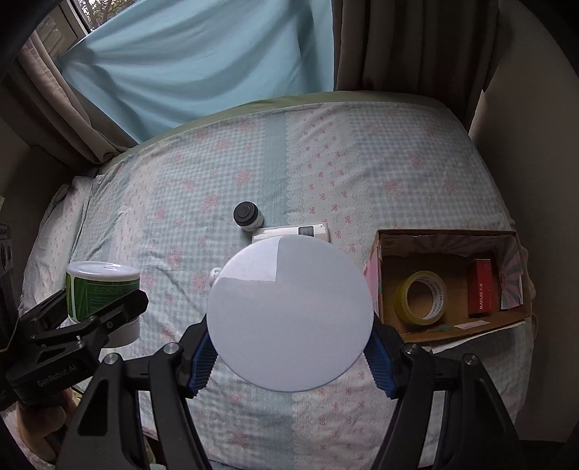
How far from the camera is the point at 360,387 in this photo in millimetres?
320

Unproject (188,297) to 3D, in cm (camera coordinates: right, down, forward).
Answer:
(-22.3, 11.0, 44.5)

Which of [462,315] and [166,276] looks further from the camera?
[166,276]

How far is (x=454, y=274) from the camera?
13.76 inches

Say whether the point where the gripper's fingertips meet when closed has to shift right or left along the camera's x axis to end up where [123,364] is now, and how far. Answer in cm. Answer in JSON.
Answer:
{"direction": "left", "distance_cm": 6.7}

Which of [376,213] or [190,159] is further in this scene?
[190,159]

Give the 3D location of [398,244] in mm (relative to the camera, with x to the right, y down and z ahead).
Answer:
(185, -4, 345)

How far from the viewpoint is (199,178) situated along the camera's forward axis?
560mm

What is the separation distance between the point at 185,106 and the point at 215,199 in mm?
697

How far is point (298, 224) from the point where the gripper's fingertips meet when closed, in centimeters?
34.1

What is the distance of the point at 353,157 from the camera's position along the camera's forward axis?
1.607ft

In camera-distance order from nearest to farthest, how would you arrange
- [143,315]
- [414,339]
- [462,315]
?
[414,339] < [462,315] < [143,315]

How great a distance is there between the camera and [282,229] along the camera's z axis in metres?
0.450

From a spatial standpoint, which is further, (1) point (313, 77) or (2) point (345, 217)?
(1) point (313, 77)

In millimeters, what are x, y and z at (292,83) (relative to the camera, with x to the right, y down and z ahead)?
(11, -708, 769)

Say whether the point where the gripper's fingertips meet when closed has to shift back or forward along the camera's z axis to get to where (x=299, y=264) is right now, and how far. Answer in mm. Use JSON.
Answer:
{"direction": "back", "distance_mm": 38}

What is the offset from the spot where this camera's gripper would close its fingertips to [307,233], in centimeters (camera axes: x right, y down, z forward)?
(3.2, -6.3, 30.2)

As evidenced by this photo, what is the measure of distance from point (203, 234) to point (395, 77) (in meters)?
0.812

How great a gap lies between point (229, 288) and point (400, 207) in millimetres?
435

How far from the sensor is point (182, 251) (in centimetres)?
48.8

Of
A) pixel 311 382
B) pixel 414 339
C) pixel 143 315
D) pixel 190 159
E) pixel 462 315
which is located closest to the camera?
pixel 311 382

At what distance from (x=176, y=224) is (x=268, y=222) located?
0.250m

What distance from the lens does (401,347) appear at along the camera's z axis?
2.80 inches

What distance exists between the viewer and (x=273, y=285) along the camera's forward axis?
0.087 meters

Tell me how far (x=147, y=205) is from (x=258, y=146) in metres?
0.377

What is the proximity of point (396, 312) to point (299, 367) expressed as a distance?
1.121 ft

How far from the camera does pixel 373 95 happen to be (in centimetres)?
56.9
